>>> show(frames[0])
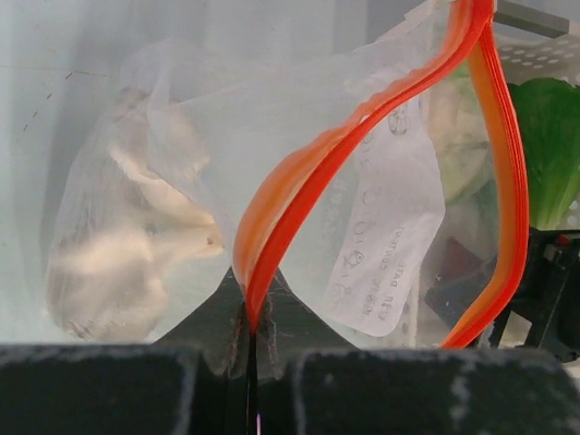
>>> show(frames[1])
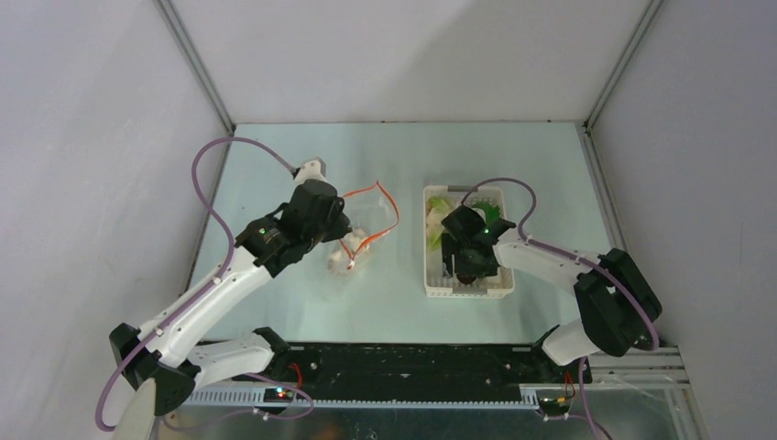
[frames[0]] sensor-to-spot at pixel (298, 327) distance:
0.089 metres
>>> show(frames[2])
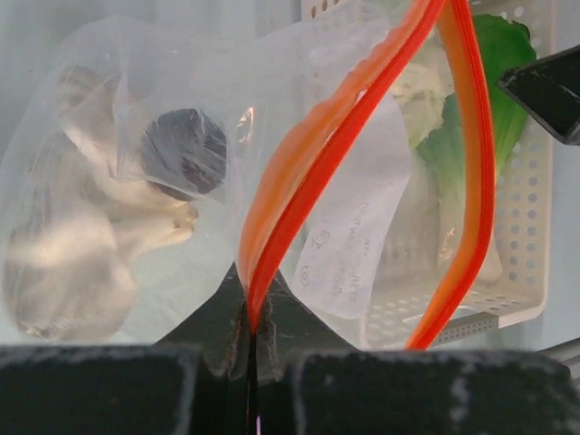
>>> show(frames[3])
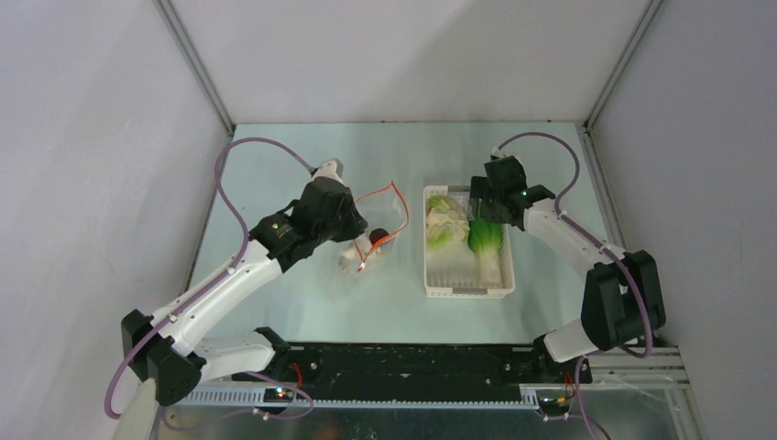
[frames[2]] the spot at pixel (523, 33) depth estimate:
0.384 metres
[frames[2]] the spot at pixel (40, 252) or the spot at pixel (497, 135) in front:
the spot at pixel (40, 252)
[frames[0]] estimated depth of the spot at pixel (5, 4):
0.295 metres
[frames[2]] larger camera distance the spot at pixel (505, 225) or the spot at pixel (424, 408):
the spot at pixel (505, 225)
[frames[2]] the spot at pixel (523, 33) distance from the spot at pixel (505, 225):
0.169 metres
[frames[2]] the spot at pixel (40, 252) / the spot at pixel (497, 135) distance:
0.355 metres
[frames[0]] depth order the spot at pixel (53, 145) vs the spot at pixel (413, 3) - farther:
the spot at pixel (413, 3)
